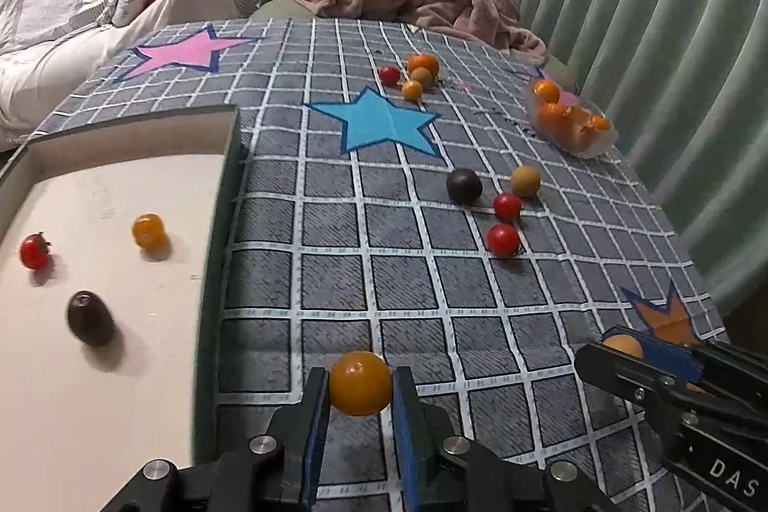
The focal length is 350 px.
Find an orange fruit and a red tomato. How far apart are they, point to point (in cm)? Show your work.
Orange fruit: at (543, 88), depth ≈ 33.1 cm
Red tomato: at (501, 235), depth ≈ 21.0 cm
Offset in the image plane ≈ 24.1 cm
Depth offset = 33.1 - 21.0 = 12.1 cm
Straight-line distance = √(offset in the image plane² + depth offset²) = √(24.1² + 12.1²) = 27.0 cm
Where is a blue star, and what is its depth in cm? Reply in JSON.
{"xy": [371, 119], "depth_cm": 29.6}
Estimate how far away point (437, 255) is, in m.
0.21
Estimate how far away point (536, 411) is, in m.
0.16
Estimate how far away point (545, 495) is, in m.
0.06
